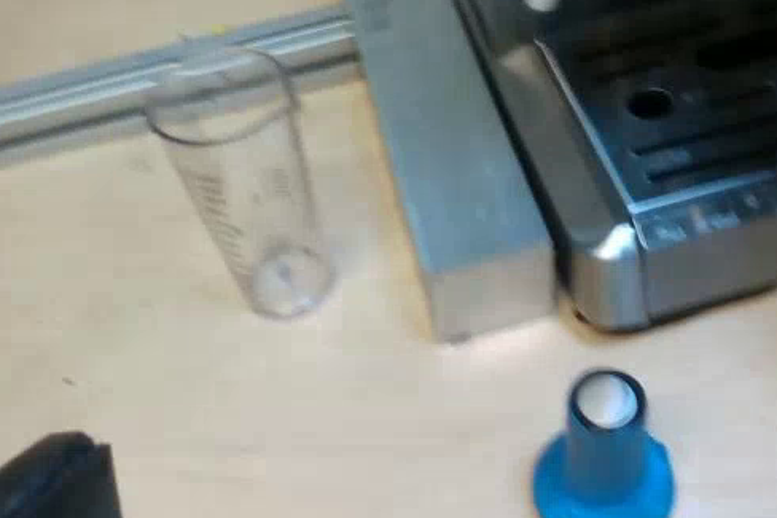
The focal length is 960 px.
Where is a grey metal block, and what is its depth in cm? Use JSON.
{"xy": [451, 158], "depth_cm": 40.2}
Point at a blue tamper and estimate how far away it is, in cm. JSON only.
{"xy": [602, 464], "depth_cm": 30.9}
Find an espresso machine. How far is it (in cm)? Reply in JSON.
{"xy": [737, 142], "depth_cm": 37.9}
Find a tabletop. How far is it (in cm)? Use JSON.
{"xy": [276, 461], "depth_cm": 37.8}
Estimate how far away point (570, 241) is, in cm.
36.8
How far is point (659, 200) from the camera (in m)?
0.366
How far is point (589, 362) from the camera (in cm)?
38.9
